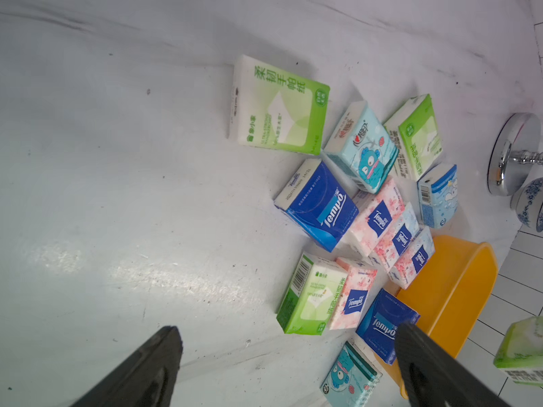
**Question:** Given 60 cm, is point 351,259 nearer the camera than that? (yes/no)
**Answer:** Yes.

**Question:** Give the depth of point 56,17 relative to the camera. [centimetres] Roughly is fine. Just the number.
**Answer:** 12

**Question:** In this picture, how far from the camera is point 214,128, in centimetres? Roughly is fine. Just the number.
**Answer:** 17

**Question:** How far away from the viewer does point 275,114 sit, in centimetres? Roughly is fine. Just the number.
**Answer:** 16

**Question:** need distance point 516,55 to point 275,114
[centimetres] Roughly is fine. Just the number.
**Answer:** 47

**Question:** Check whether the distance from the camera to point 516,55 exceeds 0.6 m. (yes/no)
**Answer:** No.

